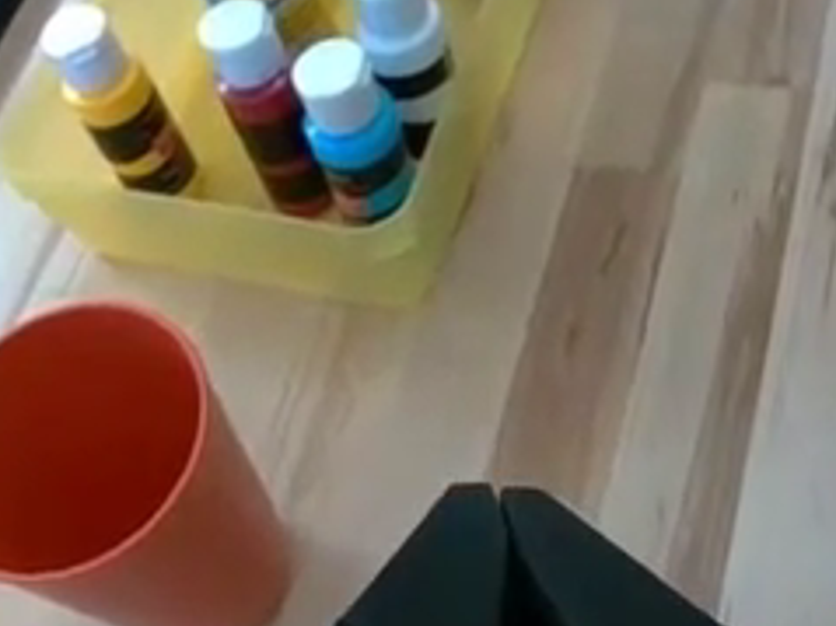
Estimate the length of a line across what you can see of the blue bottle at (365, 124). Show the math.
Actual size: about 3.4 cm
Endpoints: (311, 149), (397, 110)
Size in the image = sqrt((397 - 311)^2 + (149 - 110)^2) = 94 px
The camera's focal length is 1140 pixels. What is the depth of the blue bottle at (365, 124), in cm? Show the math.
Depth = focal length * actual size / size in the image = 1140 * 3.4 / 94 = 41.2 cm
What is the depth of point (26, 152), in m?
0.47
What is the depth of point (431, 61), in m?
0.43
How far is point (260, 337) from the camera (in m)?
0.46
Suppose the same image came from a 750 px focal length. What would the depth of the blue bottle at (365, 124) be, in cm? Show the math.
Depth = focal length * actual size / size in the image = 750 * 3.4 / 94 = 27.1 cm
